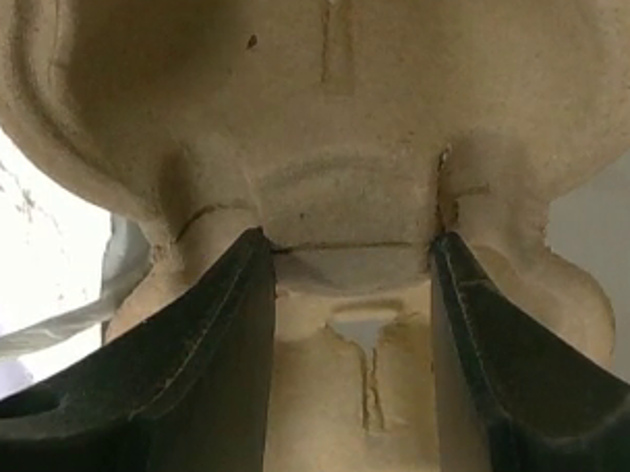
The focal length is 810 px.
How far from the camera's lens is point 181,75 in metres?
0.138

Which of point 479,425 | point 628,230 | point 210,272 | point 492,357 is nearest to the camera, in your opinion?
point 479,425

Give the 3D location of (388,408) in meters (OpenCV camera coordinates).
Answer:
(0.015, 0.035, 0.170)

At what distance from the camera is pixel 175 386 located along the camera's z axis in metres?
0.083

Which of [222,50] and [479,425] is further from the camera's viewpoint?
[222,50]

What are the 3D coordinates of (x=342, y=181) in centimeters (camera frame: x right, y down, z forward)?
(0.5, -0.9, 13.4)

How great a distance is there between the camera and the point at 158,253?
14.7 centimetres

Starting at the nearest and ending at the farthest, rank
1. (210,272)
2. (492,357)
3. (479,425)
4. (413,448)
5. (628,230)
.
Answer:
(479,425) < (492,357) < (210,272) < (413,448) < (628,230)

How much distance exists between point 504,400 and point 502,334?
0.021 meters

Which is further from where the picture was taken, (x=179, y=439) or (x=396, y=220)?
(x=396, y=220)

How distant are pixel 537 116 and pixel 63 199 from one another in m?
0.520

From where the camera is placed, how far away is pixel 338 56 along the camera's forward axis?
0.138m

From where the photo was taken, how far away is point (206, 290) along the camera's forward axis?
0.115 meters

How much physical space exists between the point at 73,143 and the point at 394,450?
90 mm

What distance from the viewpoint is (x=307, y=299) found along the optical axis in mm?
157

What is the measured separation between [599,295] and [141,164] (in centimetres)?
8.7

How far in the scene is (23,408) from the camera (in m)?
0.077

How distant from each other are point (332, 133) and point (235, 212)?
0.076ft

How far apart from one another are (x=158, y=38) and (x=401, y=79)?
0.135 ft

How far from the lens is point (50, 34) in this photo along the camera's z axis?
0.117 metres

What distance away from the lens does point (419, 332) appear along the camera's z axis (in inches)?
6.69

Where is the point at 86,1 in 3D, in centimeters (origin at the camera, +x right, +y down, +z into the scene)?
(-3.3, -3.4, 11.8)
